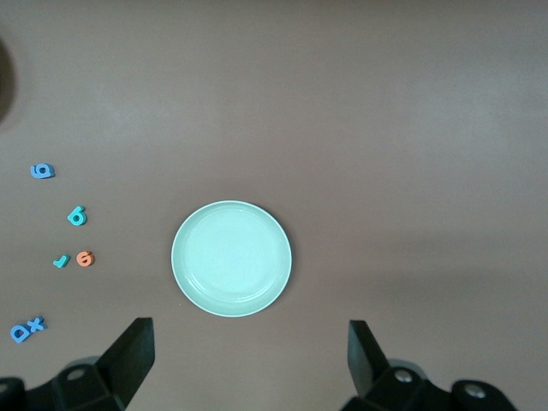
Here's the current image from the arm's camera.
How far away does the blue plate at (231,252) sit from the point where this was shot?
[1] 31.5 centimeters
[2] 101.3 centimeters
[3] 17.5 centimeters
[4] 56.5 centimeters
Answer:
[4] 56.5 centimeters
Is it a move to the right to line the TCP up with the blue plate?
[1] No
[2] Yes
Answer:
[1] No
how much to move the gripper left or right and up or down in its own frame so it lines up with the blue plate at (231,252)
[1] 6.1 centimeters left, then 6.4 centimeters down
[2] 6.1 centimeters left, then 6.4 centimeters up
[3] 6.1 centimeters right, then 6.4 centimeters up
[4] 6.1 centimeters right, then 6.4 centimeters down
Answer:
[1] 6.1 centimeters left, then 6.4 centimeters down
